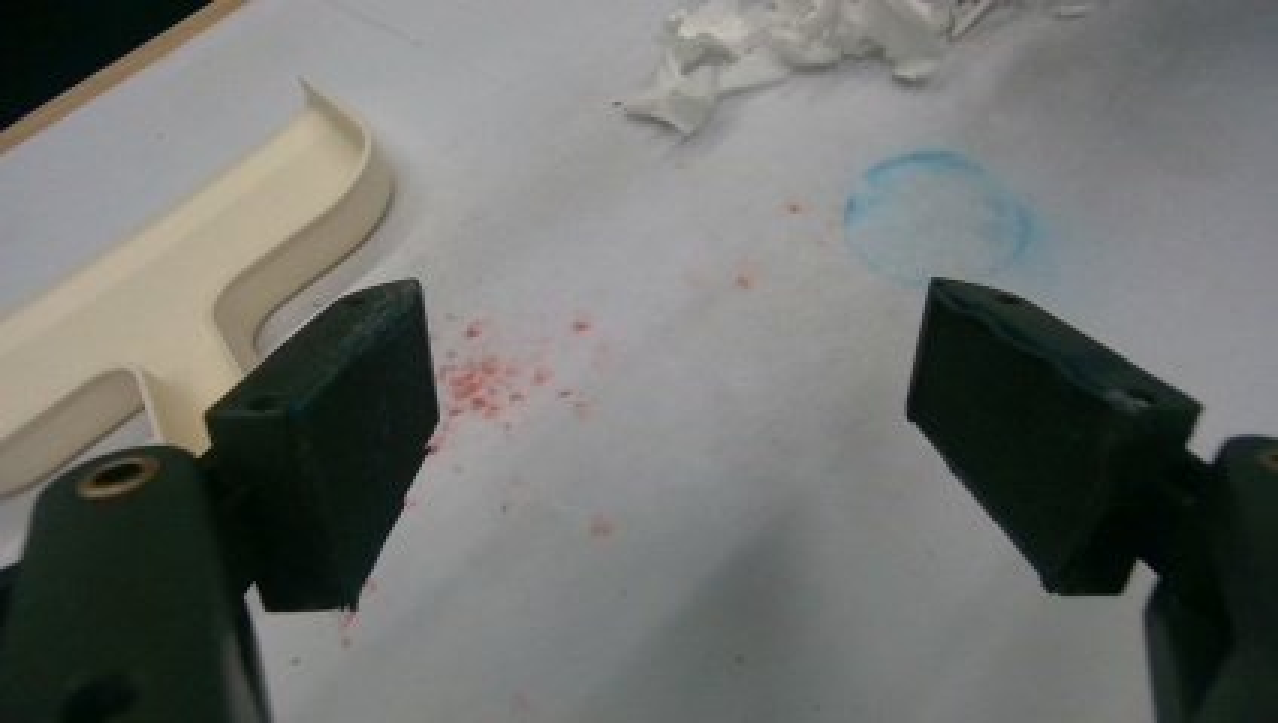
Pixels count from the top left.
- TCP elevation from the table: 5.1 centimeters
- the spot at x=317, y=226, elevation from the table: 1.8 centimeters
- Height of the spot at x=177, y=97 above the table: 0.0 centimeters
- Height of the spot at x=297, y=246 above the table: 1.7 centimeters
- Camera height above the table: 13.7 centimeters
